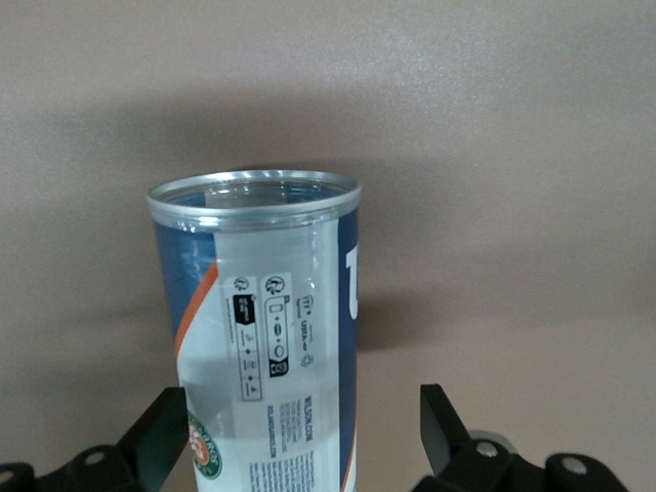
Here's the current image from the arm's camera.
The camera's distance to the point at <615, 17> is greater than its distance to the point at <426, 409> by 2.3 cm.
The distance between the lens and the can at <260, 339> is 12.6 cm.
The camera depth at the point at <637, 177> is 18.4 cm.
